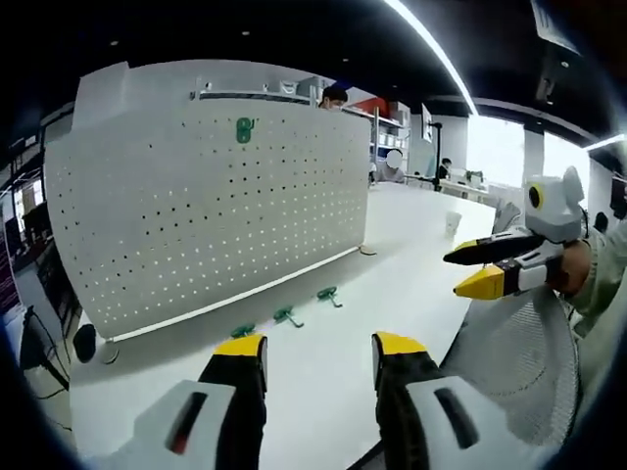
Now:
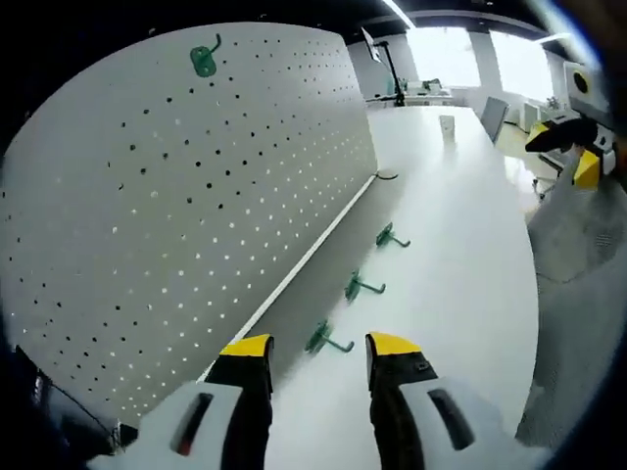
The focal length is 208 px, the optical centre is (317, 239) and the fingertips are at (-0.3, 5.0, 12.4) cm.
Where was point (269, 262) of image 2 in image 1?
[240, 276]
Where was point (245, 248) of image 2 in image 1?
[227, 259]
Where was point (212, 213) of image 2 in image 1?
[213, 230]
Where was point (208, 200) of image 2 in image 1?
[215, 221]
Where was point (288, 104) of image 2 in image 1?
[301, 174]
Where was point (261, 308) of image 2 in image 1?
[218, 303]
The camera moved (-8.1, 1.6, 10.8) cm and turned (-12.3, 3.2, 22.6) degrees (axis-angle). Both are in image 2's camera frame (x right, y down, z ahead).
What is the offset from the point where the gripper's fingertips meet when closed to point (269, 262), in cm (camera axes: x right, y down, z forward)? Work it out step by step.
Match in image 1: (240, 276)
Lens distortion: too large to triangulate
Depth ≈ 26.8 cm
Right of the camera = (x − centre x) × depth ÷ focal length = (269 − 317) × 26.8 ÷ 208 = -6.2 cm
Down from the camera = (y − centre y) × depth ÷ focal length = (262 − 239) × 26.8 ÷ 208 = 3.0 cm
Offset = (right, down, depth) − fingertips = (-6.2, 3.0, 26.8) − (-0.3, 5.0, 12.4) = (-5.9, -2.0, 14.4) cm
Is that point where the fingertips would close? no
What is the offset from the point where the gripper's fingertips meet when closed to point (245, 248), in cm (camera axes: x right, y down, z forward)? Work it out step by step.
Match in image 1: (227, 259)
Lens distortion: too large to triangulate
Depth ≈ 23.3 cm
Right of the camera ≈ -8.4 cm
Down from the camera ≈ 1.0 cm
Offset = (right, down, depth) − fingertips = (-8.4, 1.0, 23.3) − (-0.3, 5.0, 12.4) = (-8.1, -4.0, 10.9) cm
Is that point where the fingertips would close? no
